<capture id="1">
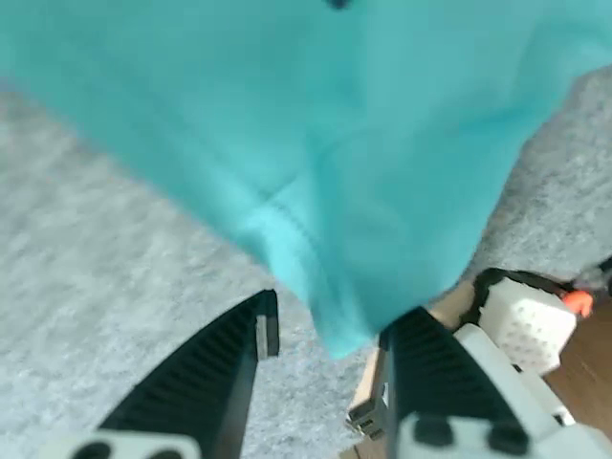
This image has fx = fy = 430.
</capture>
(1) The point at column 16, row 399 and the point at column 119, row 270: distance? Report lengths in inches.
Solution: 3.5
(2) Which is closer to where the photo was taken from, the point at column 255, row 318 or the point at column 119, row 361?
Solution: point at column 255, row 318
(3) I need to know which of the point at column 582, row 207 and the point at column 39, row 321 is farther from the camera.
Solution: point at column 582, row 207
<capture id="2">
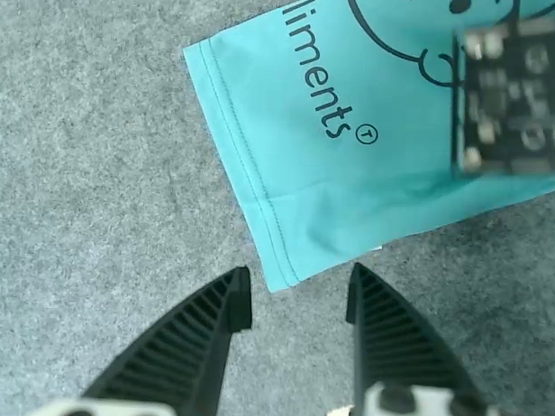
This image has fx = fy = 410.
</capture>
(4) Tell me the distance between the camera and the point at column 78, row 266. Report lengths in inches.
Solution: 9.6
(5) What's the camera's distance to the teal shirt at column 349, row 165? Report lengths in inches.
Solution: 8.6
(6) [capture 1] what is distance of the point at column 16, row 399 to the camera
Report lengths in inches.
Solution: 7.3
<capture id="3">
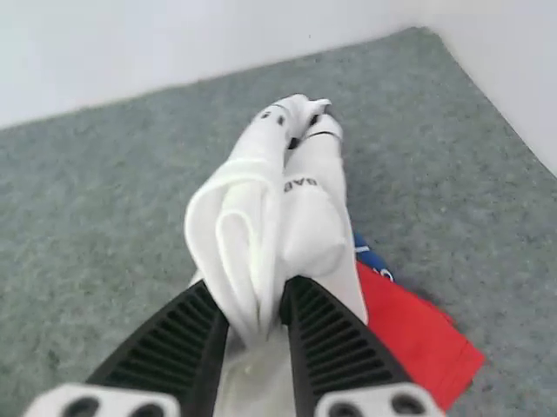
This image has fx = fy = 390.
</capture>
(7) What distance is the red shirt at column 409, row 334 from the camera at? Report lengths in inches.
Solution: 12.2
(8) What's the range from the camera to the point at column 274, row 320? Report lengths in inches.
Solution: 5.0
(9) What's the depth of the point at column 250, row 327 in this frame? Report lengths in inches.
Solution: 4.7
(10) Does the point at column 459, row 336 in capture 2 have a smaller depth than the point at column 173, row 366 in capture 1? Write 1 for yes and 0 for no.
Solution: 0
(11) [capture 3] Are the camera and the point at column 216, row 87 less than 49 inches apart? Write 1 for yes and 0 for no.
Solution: 1
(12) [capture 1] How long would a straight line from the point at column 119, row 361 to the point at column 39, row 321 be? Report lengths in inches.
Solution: 1.6
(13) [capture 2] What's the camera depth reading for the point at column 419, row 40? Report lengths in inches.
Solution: 8.2
